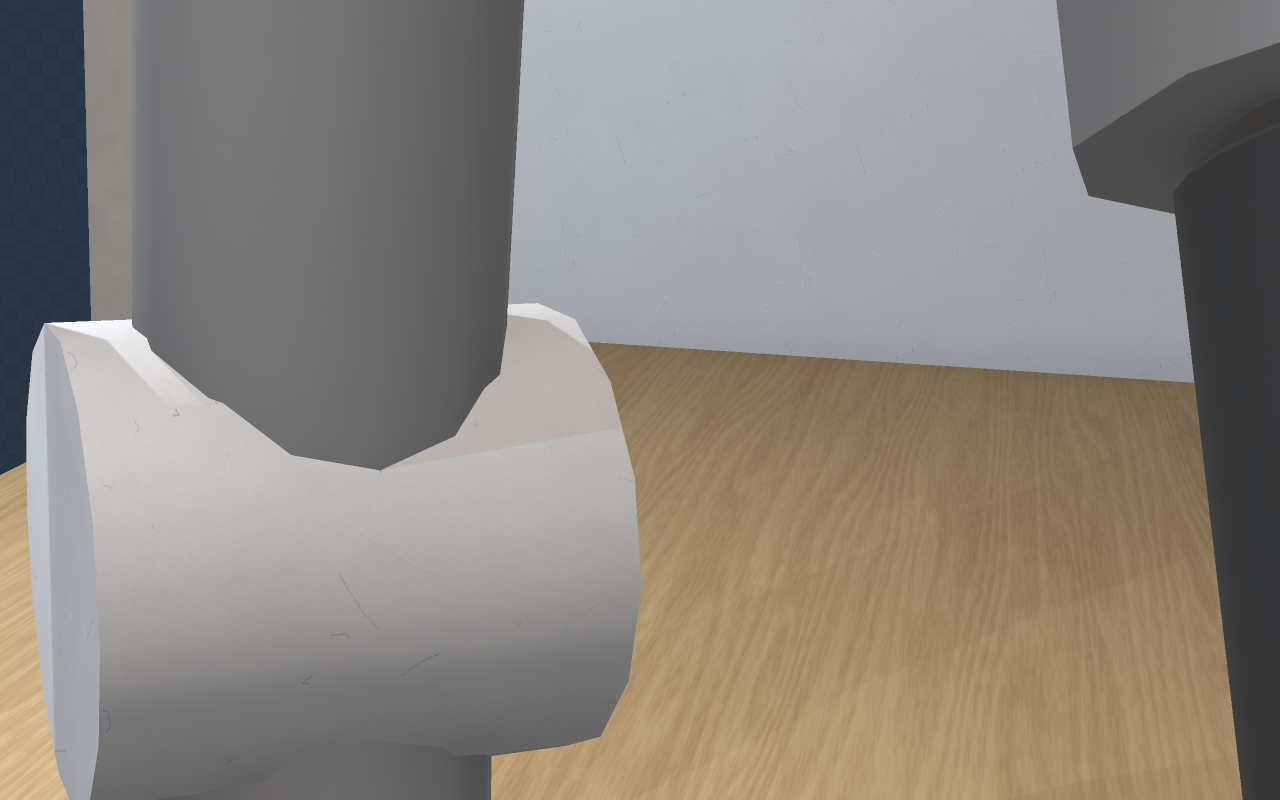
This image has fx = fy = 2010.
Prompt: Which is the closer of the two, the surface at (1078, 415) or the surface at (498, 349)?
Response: The surface at (498, 349)

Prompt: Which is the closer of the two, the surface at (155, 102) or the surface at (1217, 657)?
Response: The surface at (155, 102)

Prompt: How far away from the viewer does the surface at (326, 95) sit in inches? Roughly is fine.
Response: 16 inches

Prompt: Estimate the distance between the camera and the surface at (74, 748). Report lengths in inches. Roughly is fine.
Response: 18 inches

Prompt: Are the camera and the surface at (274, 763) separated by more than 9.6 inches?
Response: Yes

